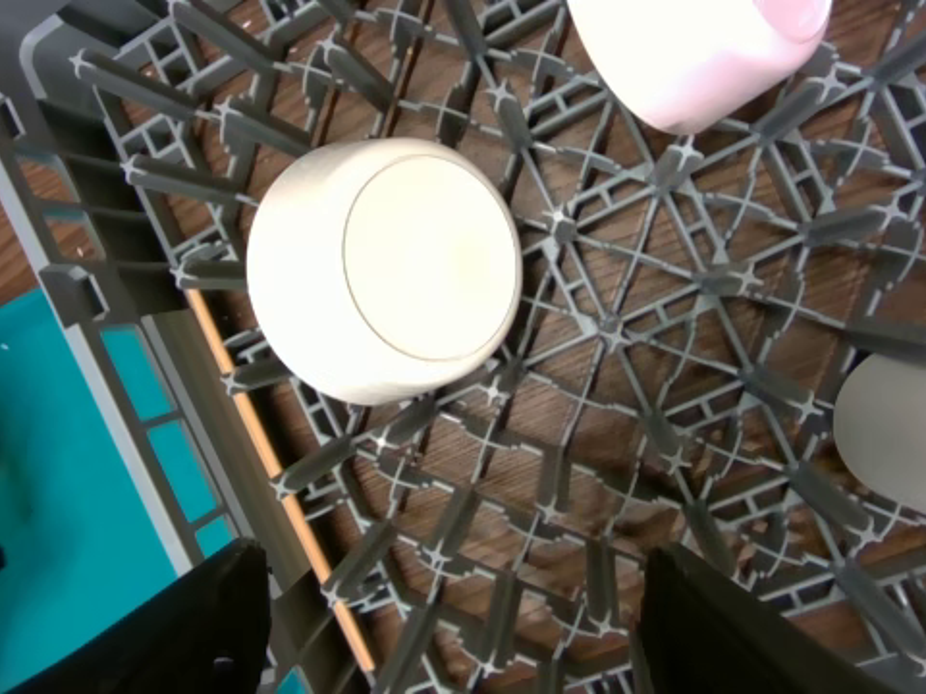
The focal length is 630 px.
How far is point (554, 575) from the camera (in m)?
0.346
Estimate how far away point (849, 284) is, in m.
0.303
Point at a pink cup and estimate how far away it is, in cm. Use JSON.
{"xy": [691, 60], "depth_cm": 21.3}
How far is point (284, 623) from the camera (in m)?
0.318
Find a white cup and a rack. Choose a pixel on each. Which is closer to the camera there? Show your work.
White cup: pixel (384, 266), depth ≈ 23.3 cm
Rack: pixel (653, 367), depth ≈ 31.9 cm
Depths: 23.3 < 31.9
Answer: white cup
